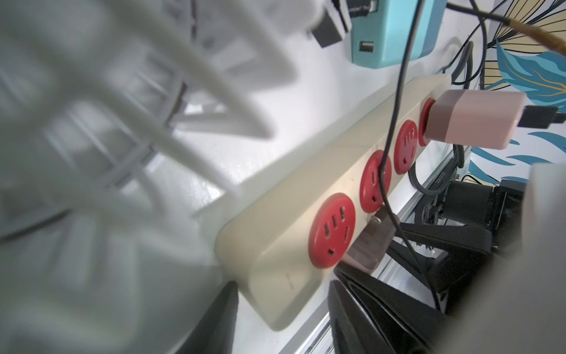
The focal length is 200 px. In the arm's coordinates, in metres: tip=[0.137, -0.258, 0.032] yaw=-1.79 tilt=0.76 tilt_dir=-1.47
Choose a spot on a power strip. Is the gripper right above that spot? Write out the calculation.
Power strip: at (297, 230)
Spot straight below the gripper: (282, 288)
Gap right in the image ≈ 0.004 m
Gap up in the image ≈ 0.029 m
Image right, in the arm's axes = (cos(yaw), sin(yaw)) = (cos(-1.79), sin(-1.79)) = (-0.217, -0.976)
Image up, in the arm's axes = (-sin(yaw), cos(yaw)) = (0.976, -0.217)
Move = gap right × image right + gap up × image up = 0.004 × (-0.217, -0.976) + 0.029 × (0.976, -0.217) = (0.027, -0.010) m
Goal = tip + move = (0.137, -0.258) + (0.027, -0.010) = (0.164, -0.268) m
Length of the move = √(0.027² + (-0.010)²) = 0.029 m
Lined up (within 0.02 m)? 0.029 ≥ 0.02, so no
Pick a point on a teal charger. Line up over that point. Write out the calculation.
Teal charger: at (380, 31)
Spot straight below the gripper: (282, 288)
Gap right in the image ≈ 0.069 m
Gap up in the image ≈ 0.118 m
Image right, in the arm's axes = (cos(yaw), sin(yaw)) = (cos(-1.79), sin(-1.79)) = (-0.217, -0.976)
Image up, in the arm's axes = (-sin(yaw), cos(yaw)) = (0.976, -0.217)
Move = gap right × image right + gap up × image up = 0.069 × (-0.217, -0.976) + 0.118 × (0.976, -0.217) = (0.100, -0.093) m
Goal = tip + move = (0.137, -0.258) + (0.100, -0.093) = (0.237, -0.351) m
Length of the move = √(0.100² + (-0.093)²) = 0.137 m
Lined up before the move (within 0.02 m)? 0.137 ≥ 0.02, so no
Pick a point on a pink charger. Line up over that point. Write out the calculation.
Pink charger: at (472, 117)
Spot straight below the gripper: (282, 288)
Gap right in the image ≈ 0.134 m
Gap up in the image ≈ 0.075 m
Image right, in the arm's axes = (cos(yaw), sin(yaw)) = (cos(-1.79), sin(-1.79)) = (-0.217, -0.976)
Image up, in the arm's axes = (-sin(yaw), cos(yaw)) = (0.976, -0.217)
Move = gap right × image right + gap up × image up = 0.134 × (-0.217, -0.976) + 0.075 × (0.976, -0.217) = (0.044, -0.147) m
Goal = tip + move = (0.137, -0.258) + (0.044, -0.147) = (0.181, -0.405) m
Length of the move = √(0.044² + (-0.147)²) = 0.153 m
Lined up before the move (within 0.02 m)? 0.153 ≥ 0.02, so no
